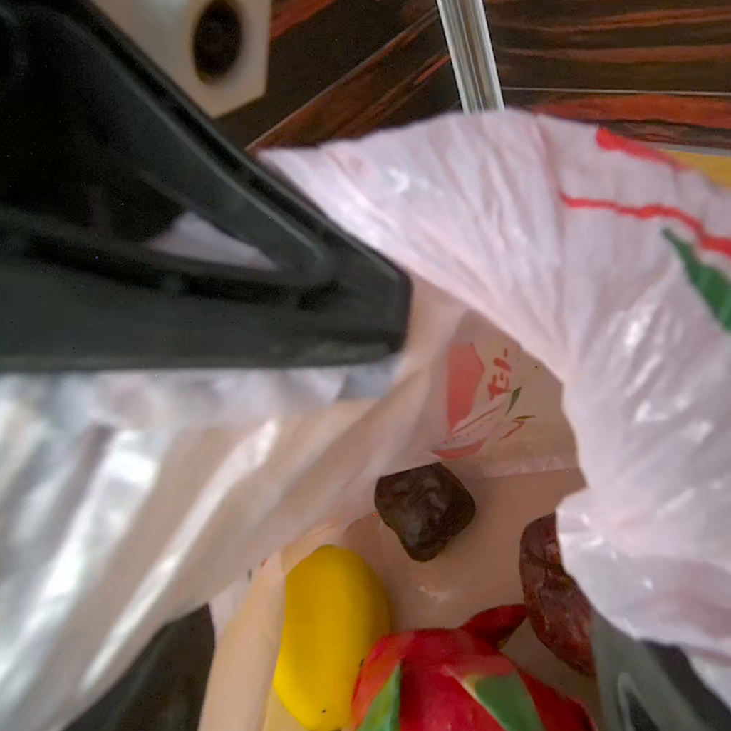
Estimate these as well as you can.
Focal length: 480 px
To point right at the lemon @ (328, 638), I need to shift 3.4 cm left and 14.9 cm down.
To point right at the pink-green dragon fruit @ (446, 704), I need to shift 1.9 cm right and 10.3 cm down.
Looking down the gripper's axis, the fingertips are behind the lemon @ (328, 638) by 9.3 cm.
The forward distance from the fingertips along the gripper's pointing direction to the pink-green dragon fruit @ (446, 704) is 3.9 cm.
